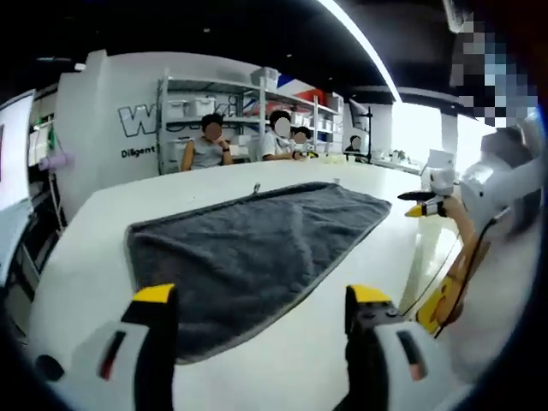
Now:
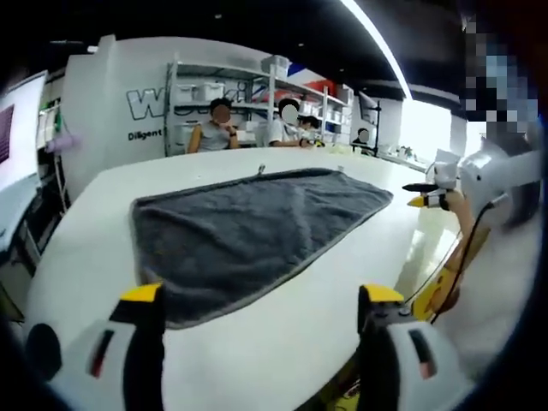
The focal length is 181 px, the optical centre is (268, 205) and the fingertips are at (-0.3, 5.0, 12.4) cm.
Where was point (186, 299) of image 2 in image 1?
[188, 335]
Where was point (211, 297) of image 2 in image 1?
[214, 332]
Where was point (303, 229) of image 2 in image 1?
[304, 253]
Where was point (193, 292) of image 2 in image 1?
[194, 327]
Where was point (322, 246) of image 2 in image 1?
[324, 269]
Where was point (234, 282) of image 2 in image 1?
[235, 315]
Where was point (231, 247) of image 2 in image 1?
[231, 276]
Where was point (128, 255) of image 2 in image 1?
[125, 285]
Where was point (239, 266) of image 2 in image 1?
[240, 297]
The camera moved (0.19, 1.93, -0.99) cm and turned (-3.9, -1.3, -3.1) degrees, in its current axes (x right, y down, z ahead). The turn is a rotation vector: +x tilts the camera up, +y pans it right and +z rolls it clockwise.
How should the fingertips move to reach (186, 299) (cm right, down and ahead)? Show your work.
In image 1: (188, 335)
Lens distortion: too large to triangulate
Depth ≈ 15.6 cm
Right of the camera ≈ -8.6 cm
Down from the camera ≈ 9.8 cm
From the fingertips = (right, down, depth) - fingertips = (-8.6, 9.8, 15.6) - (-0.3, 5.0, 12.4) = (-8.3, 4.8, 3.2) cm
Between the fingers? no
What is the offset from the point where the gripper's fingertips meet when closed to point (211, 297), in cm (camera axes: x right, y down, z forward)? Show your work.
In image 1: (214, 332)
Lens distortion: too large to triangulate
Depth ≈ 16.5 cm
Right of the camera ≈ -5.9 cm
Down from the camera ≈ 9.6 cm
From the fingertips = (right, down, depth) - fingertips = (-5.9, 9.6, 16.5) - (-0.3, 5.0, 12.4) = (-5.6, 4.6, 4.1) cm
Between the fingers? no
